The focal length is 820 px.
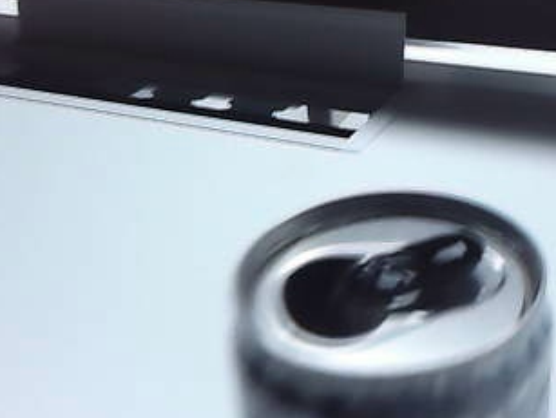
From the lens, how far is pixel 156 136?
55.8cm

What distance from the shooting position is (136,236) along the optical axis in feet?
1.466

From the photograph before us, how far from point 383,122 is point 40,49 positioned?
1.116 feet

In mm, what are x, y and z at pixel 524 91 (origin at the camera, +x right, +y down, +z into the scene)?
(172, -82, 559)

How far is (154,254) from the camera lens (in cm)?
43.0

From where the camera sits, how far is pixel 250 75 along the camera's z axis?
63.2 centimetres

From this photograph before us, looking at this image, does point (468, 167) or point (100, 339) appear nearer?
point (100, 339)

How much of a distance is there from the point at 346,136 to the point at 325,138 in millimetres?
14

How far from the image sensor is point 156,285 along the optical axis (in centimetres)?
40.5

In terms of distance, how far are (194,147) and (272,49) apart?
0.419 ft

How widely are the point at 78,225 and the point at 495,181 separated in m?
0.230

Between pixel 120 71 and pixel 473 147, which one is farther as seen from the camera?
pixel 120 71

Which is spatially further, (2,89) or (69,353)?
(2,89)

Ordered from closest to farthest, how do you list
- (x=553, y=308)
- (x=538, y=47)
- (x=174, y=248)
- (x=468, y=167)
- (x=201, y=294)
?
(x=553, y=308), (x=201, y=294), (x=174, y=248), (x=468, y=167), (x=538, y=47)

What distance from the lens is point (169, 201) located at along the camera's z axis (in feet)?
1.566

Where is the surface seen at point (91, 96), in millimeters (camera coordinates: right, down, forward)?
(-136, -83, 626)

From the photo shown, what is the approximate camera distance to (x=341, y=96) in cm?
58.0

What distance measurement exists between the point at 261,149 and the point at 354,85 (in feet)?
0.354

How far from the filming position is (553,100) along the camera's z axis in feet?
1.779

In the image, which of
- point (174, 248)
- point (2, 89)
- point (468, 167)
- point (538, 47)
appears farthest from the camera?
point (2, 89)

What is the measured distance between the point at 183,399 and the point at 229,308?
5.8 cm

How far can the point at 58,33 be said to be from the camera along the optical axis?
726 mm

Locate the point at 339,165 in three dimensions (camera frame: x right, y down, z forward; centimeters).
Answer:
(3.7, -2.6, 49.3)
